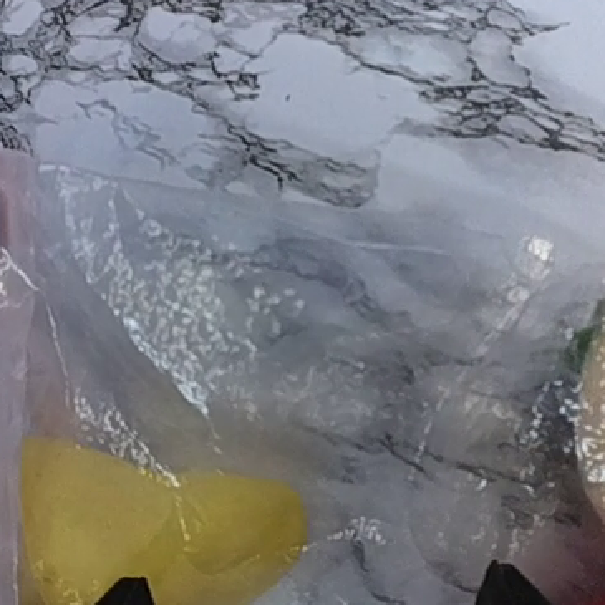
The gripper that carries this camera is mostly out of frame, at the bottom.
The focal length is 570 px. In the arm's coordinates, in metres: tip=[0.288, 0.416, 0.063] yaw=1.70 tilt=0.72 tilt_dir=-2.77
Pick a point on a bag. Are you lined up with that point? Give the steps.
Bag: pixel (289, 411)
Spot straight below the gripper: (353, 552)
Gap right in the image ≈ -0.017 m
Gap up in the image ≈ 0.039 m
Image right, in the arm's axes = (cos(yaw), sin(yaw)) = (cos(1.70), sin(1.70)) = (-0.129, 0.992)
Image up, in the arm's axes = (-sin(yaw), cos(yaw)) = (-0.992, -0.129)
Move = gap right × image right + gap up × image up = -0.017 × (-0.129, 0.992) + 0.039 × (-0.992, -0.129) = (-0.036, -0.022) m
Target = tip + move = (0.288, 0.416) + (-0.036, -0.022) = (0.252, 0.394) m
Distance to move = √((-0.036)² + (-0.022)²) = 0.042 m
Lined up (within 0.02 m)? 0.042 ≥ 0.02, so no
